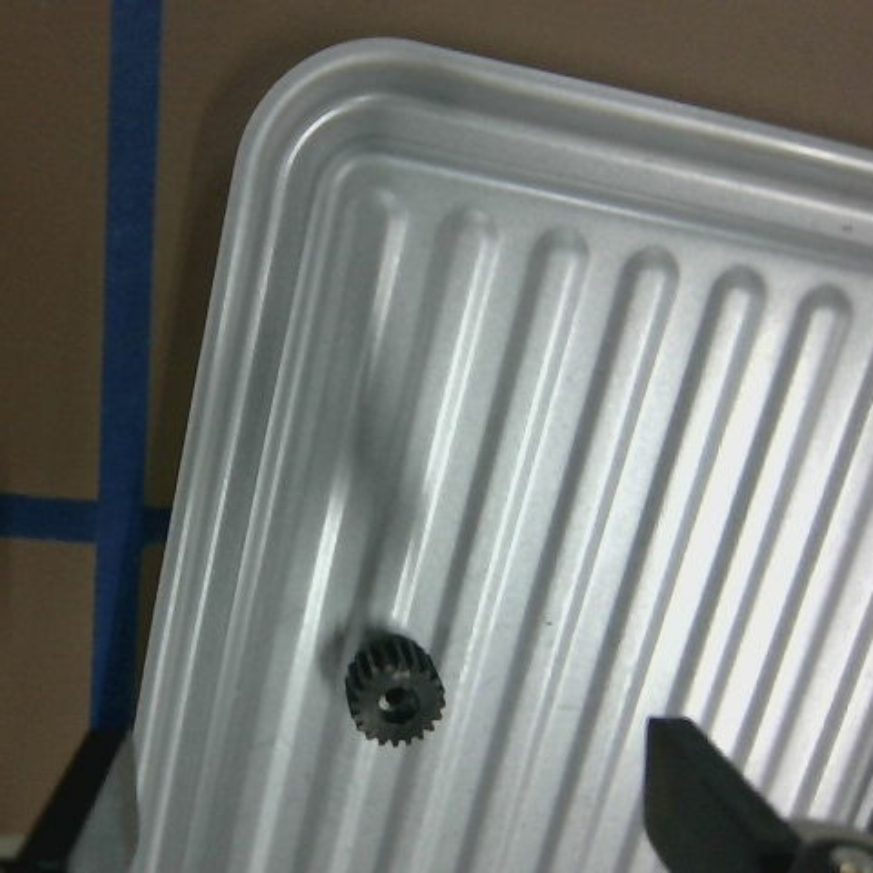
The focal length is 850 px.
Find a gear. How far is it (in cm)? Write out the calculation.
Location: (393, 681)
Edge pixels: (369, 644), (415, 737)
Span in the image = √((415 - 369)² + (737 - 644)²) = 104 px
Actual span ≈ 2.2 cm
Depth = focal length × actual span / span in the image = 850 × 2.2 / 104 = 18.0 cm
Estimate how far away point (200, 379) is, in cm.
16.7
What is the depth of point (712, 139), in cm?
16.8
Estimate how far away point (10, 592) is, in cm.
19.0
